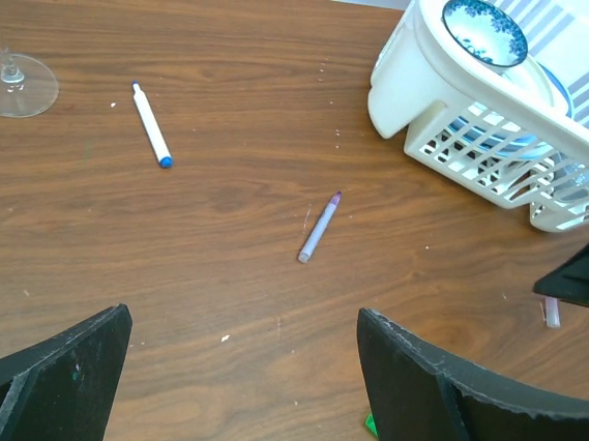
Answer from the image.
What is the forward (approach-axis) distance from the jaw tips to the white basket at pixel column 431, row 87? Give it in mm. Answer in JSON. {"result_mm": 339}
Does the white pen at pixel column 144, row 108 lie on the left-hand or right-hand side of the gripper? Answer in JSON. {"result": "left"}
Is the white pen at pixel column 144, row 108 beyond where the jaws end up after a 200 millimeters advance along their pointing direction? Answer in JSON. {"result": true}
